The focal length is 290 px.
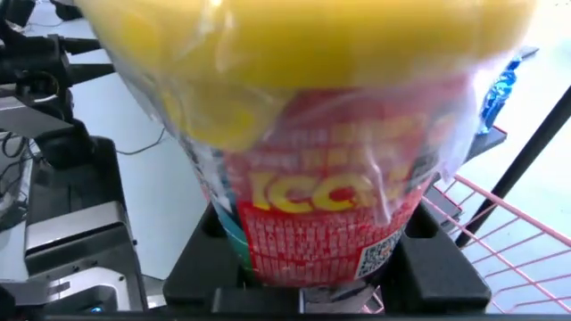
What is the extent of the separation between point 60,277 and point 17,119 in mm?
260

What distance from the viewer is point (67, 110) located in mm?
492

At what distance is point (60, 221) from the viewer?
0.483m

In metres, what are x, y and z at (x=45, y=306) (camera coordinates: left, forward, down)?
(0.328, 0.397, 0.200)

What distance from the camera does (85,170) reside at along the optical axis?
1.815 ft

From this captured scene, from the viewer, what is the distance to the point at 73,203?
507 millimetres

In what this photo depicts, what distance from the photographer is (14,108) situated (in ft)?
1.487

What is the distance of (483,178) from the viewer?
4.000ft

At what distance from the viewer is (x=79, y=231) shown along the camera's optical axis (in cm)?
47.5

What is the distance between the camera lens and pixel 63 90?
18.66 inches

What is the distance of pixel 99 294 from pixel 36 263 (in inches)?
4.49

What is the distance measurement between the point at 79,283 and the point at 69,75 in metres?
0.326

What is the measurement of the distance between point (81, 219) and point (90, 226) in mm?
23

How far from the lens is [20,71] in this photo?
0.446 meters

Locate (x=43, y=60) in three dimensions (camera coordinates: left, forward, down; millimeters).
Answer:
(374, 449, -156)

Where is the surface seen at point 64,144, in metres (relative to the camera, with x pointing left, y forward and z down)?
(0.396, 0.522, -0.028)

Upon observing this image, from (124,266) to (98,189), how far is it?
6.45 inches

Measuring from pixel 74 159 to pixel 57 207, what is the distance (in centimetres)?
9.5
